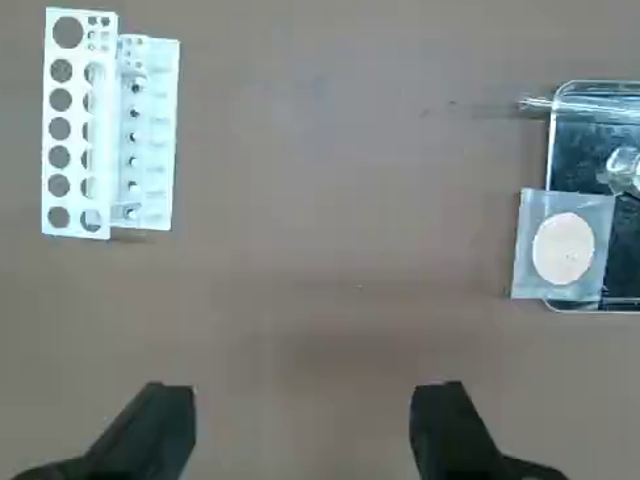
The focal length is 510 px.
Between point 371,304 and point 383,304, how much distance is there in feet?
0.047

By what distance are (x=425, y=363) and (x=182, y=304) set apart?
0.305 meters

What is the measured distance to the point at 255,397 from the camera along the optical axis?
0.637 metres

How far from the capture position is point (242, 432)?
0.644 meters

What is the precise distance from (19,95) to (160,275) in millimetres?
268

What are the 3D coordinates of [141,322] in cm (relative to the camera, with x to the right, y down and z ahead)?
(-21.9, 10.1, 63.2)

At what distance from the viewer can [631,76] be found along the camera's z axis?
0.556 m

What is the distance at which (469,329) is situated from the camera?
23.96 inches

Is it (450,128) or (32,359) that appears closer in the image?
(450,128)

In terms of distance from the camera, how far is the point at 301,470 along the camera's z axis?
2.120 ft

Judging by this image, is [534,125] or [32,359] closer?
[534,125]

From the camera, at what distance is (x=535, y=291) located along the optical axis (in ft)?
1.900

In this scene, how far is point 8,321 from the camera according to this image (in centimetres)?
64.2

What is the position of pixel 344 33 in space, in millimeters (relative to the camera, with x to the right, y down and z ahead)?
(28, -234, 571)

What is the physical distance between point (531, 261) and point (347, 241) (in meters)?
0.212

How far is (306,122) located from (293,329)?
0.247 meters

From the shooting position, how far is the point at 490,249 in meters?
0.594

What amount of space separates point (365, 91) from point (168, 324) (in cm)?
36.5

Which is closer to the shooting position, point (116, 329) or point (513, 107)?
point (513, 107)

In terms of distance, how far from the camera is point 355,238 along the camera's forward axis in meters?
0.602

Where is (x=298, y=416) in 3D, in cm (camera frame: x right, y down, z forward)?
(-2.6, 21.9, 63.7)
